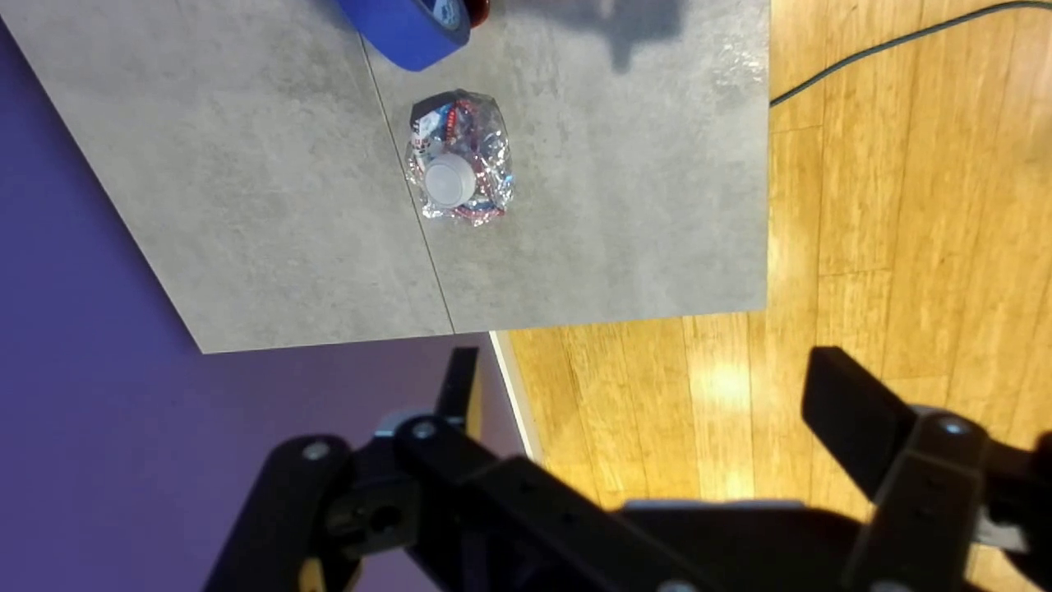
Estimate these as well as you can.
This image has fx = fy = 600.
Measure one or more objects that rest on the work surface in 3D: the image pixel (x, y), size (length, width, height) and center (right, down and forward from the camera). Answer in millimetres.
crumpled clear plastic bottle: [458, 159]; [76, 65, 54]; [-42, -76, 357] mm

